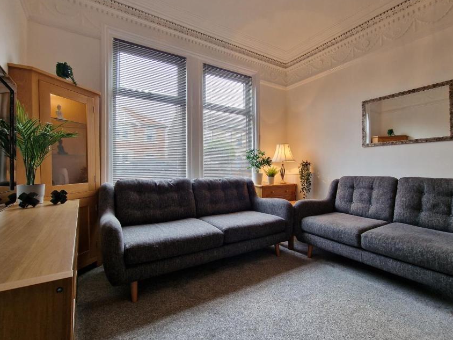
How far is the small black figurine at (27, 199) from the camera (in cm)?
162.5
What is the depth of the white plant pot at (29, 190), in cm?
175.2
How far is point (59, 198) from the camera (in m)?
1.812
